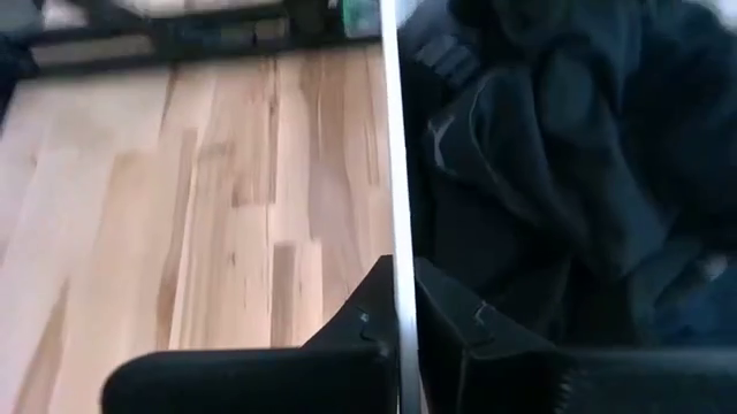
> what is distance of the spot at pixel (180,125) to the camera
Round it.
about 16 in
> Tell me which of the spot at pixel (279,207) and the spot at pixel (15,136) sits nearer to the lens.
the spot at pixel (279,207)
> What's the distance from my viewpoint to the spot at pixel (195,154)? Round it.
about 15 in
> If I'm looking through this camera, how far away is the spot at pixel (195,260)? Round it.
about 14 in
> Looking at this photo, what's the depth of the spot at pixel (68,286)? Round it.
about 14 in
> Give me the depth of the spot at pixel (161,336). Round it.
about 13 in
